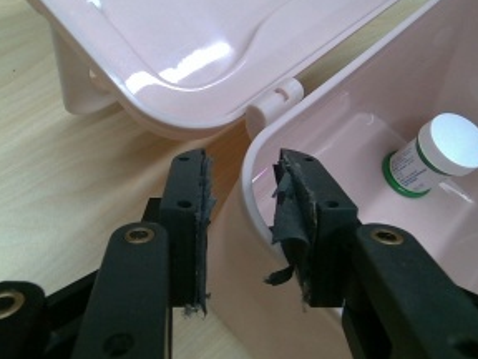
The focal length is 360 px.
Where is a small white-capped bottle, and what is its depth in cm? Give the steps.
Location: (445, 152)
Edges: (421, 129), (446, 178)
Apparent span = sqrt((446 - 421)**2 + (178 - 129)**2) = 55 px
Actual span ~ 3.7 cm
Depth = focal length * actual span / apparent span = 360 * 3.7 / 55 = 24.2 cm
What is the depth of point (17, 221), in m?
0.21
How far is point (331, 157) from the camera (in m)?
0.27
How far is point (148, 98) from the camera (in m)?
0.13
